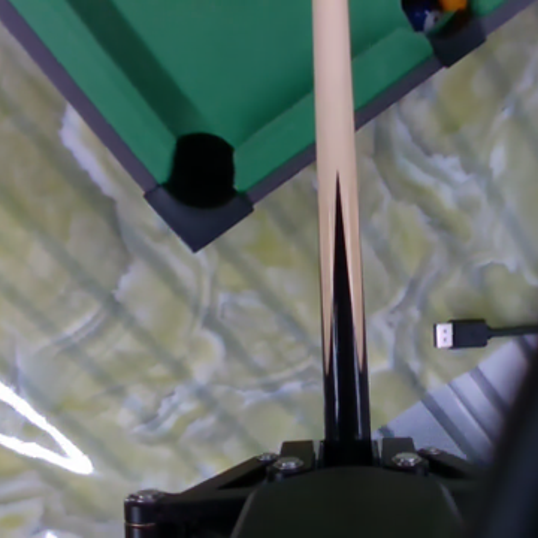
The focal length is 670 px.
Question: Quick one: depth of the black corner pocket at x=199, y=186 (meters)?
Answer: 0.341 meters

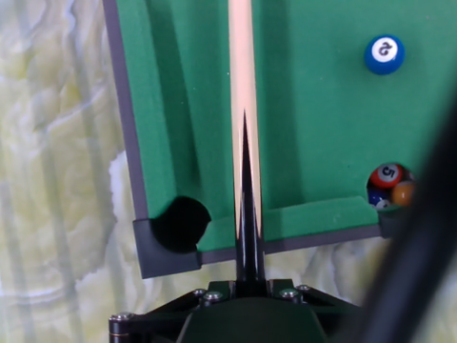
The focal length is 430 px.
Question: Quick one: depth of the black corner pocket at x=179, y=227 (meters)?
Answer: 0.289 meters

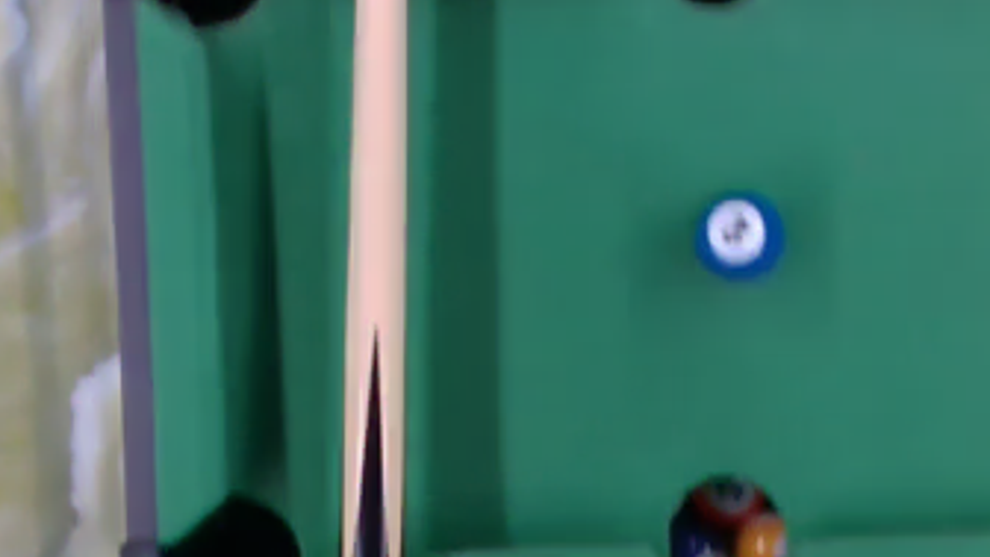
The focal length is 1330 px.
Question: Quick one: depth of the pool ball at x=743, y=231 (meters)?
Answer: 0.358 meters

